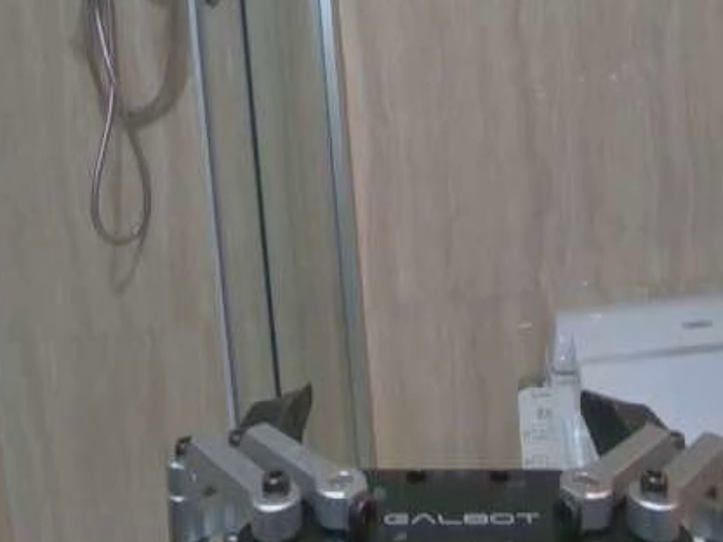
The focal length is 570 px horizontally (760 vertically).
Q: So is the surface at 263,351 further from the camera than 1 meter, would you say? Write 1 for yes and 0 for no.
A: 0
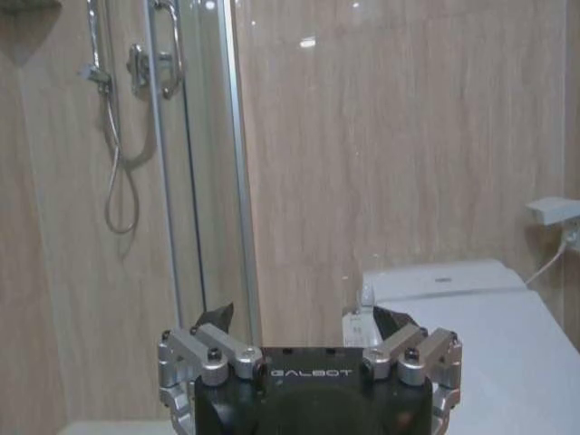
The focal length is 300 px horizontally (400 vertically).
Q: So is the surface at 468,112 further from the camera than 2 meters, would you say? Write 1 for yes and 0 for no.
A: 0
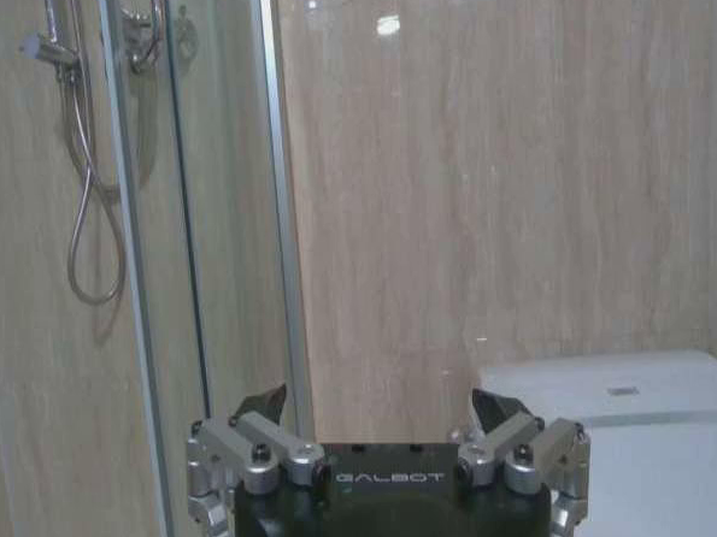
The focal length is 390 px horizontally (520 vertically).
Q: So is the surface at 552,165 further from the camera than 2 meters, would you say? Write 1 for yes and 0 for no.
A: 0
